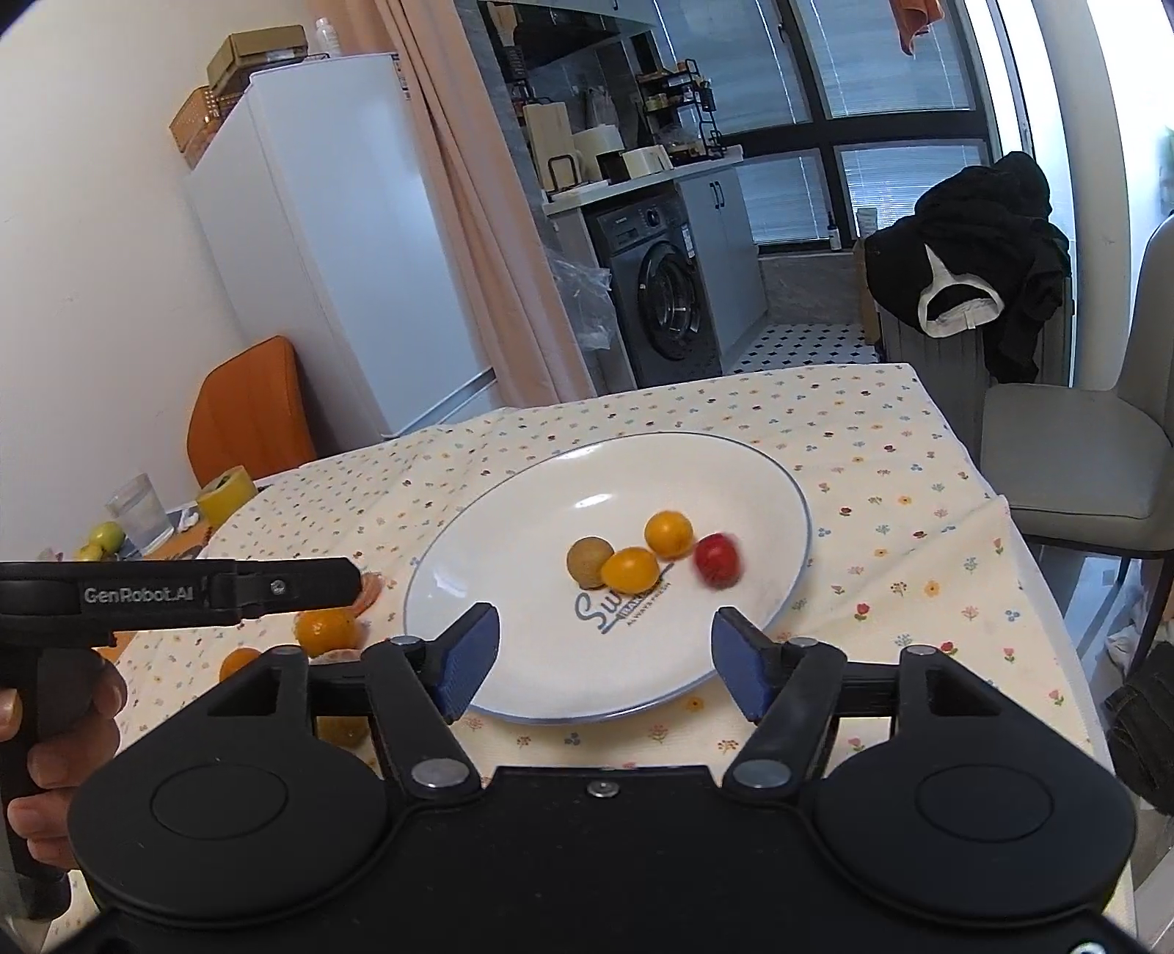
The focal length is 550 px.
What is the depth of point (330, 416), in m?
1.139
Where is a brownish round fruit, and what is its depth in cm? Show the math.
Pixel: (588, 555)
Edges: (580, 586), (595, 537)
Apparent size = √((595 − 580)² + (586 − 537)²) = 51 px
True size ≈ 2.7 cm
Depth = focal length × true size ÷ apparent size = 550 × 2.7 ÷ 51 = 29.1 cm
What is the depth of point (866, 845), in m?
0.041
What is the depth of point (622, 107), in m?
2.286
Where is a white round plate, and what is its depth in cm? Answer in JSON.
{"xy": [580, 657], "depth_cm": 24.9}
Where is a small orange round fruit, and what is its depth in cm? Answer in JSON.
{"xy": [320, 630], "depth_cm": 28.4}
